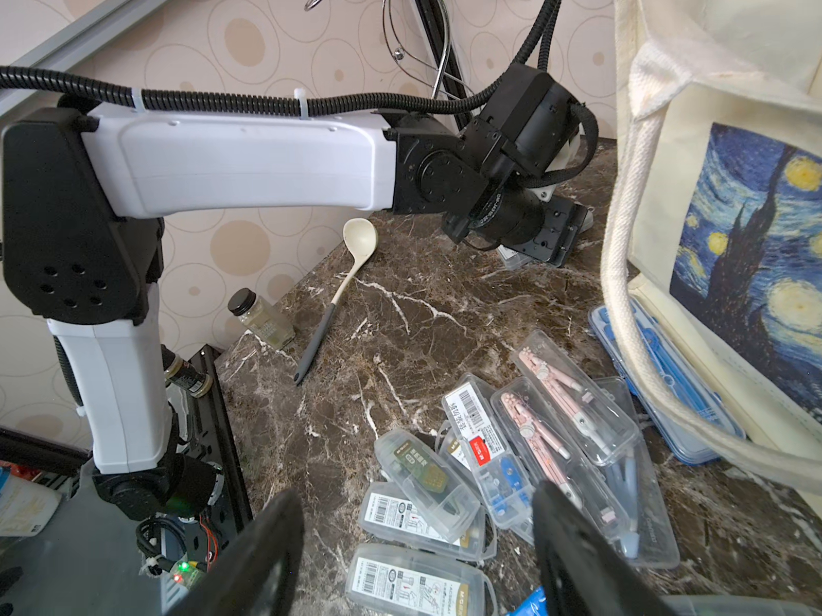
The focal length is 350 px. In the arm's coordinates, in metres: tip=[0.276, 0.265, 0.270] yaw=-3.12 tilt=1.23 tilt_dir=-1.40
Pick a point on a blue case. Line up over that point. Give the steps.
Blue case: at (690, 389)
Going straight down, the gripper lands at: (548, 593)
Offset right in the picture ~ 0.150 m
Offset up in the picture ~ 0.123 m
Picture right, in the arm's axes = (cos(yaw), sin(yaw)) = (cos(-3.12), sin(-3.12)) = (-1.000, -0.022)
Picture up, in the arm's axes = (-sin(yaw), cos(yaw)) = (0.022, -1.000)
Move = offset right * picture right + offset up * picture up = 0.150 * (-1.000, -0.022) + 0.123 * (0.022, -1.000) = (-0.147, -0.126) m
New position = tip + move = (0.276, 0.265) + (-0.147, -0.126) = (0.129, 0.139) m
Distance to move = sqrt((-0.147)**2 + (-0.126)**2) = 0.194 m
Already lined up (within 0.02 m)? 0.194 >= 0.02, so no
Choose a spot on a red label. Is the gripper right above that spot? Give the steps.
Red label: at (481, 450)
Going straight down, the gripper lands at: (548, 593)
Offset right in the picture ~ -0.032 m
Offset up in the picture ~ 0.096 m
Picture right, in the arm's axes = (cos(yaw), sin(yaw)) = (cos(-3.12), sin(-3.12)) = (-1.000, -0.022)
Picture up, in the arm's axes = (-sin(yaw), cos(yaw)) = (0.022, -1.000)
Move = offset right * picture right + offset up * picture up = -0.032 * (-1.000, -0.022) + 0.096 * (0.022, -1.000) = (0.034, -0.095) m
New position = tip + move = (0.276, 0.265) + (0.034, -0.095) = (0.310, 0.170) m
Distance to move = sqrt(0.034**2 + (-0.095)**2) = 0.101 m
Lined up (within 0.02 m)? 0.101 >= 0.02, so no
